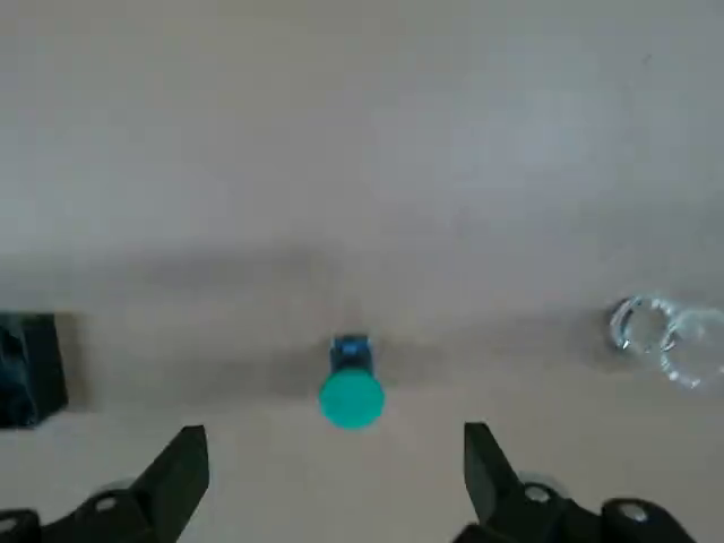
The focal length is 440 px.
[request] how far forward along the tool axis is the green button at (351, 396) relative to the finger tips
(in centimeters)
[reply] 10.2
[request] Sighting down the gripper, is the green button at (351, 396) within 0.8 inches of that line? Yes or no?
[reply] No.
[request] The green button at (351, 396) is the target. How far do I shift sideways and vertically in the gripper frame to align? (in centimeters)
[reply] 0.1 to the right, then 3.0 down
